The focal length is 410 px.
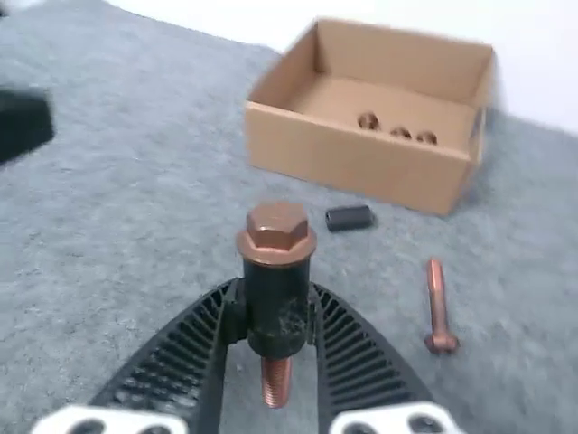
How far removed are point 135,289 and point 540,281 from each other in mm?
301

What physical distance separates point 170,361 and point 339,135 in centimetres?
25.6

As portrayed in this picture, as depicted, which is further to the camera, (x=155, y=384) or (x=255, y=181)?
(x=255, y=181)

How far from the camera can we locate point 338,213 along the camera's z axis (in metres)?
0.327

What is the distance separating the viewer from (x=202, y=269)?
0.309 m

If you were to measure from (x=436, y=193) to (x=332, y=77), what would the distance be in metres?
0.226

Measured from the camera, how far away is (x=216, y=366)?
0.095m

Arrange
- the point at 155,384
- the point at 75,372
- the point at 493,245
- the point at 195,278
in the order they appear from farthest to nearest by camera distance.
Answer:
1. the point at 493,245
2. the point at 195,278
3. the point at 75,372
4. the point at 155,384

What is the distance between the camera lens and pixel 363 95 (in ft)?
1.509

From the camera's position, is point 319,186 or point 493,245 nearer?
point 493,245

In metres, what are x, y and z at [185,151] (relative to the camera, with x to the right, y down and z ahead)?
(-0.109, -0.064, 0.396)

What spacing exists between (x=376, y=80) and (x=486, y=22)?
12.3cm

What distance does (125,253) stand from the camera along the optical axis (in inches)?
12.55

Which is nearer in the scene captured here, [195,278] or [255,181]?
[195,278]

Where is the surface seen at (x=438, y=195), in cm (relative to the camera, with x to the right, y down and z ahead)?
(11.3, -1.7, 32.7)

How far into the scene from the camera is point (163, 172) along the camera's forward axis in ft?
1.238

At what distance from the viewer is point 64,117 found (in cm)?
42.9

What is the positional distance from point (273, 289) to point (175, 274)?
215 millimetres

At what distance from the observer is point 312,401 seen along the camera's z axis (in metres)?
0.250

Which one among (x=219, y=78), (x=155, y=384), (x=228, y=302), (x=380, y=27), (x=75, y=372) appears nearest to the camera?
(x=155, y=384)

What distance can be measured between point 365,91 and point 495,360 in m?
0.312

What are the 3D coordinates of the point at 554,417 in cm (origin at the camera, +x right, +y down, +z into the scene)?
(15.5, 12.1, 24.5)

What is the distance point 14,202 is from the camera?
0.352 metres
